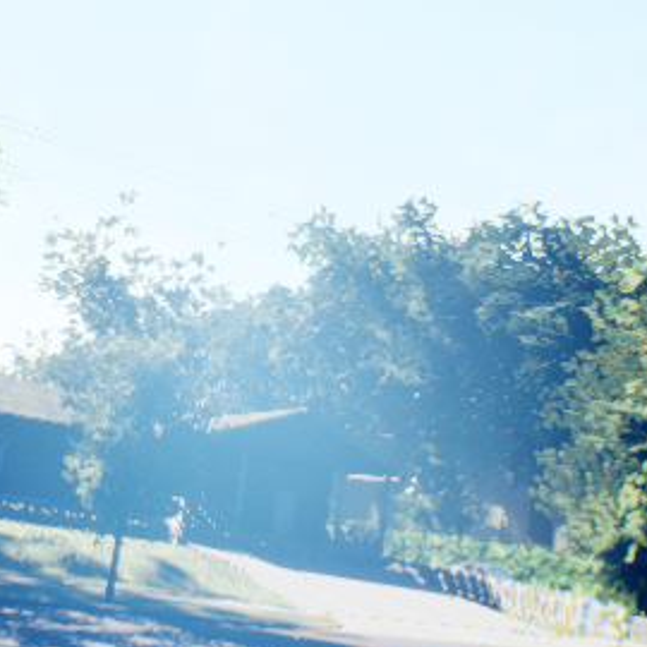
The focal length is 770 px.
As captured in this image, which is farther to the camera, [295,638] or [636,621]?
[636,621]

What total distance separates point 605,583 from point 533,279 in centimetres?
7370

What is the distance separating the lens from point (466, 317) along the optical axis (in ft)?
272

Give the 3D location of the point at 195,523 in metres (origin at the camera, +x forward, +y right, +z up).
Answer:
(35.12, -6.10, -9.27)

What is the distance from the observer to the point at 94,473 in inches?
683

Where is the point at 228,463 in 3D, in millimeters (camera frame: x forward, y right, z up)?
(38481, -4985, -7096)

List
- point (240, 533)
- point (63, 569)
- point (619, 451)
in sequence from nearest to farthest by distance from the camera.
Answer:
point (619, 451) < point (63, 569) < point (240, 533)

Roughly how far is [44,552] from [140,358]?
8876 mm

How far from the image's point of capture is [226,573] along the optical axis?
83.0 feet

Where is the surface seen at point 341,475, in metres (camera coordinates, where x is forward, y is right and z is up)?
(36.04, 0.56, -7.04)

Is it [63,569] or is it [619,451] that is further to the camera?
[63,569]

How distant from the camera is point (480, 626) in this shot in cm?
2625

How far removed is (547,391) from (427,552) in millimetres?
20910

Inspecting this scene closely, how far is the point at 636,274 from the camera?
12.1 m

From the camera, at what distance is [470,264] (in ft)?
269

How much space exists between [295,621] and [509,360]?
63163 mm

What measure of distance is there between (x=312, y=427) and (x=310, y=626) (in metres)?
16.9

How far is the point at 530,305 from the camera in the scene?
7670 centimetres

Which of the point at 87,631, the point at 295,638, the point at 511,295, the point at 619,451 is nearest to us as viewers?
the point at 619,451

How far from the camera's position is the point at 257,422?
110 feet

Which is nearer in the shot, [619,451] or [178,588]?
[619,451]

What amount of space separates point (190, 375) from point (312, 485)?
35534mm

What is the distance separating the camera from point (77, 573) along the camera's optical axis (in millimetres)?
21253
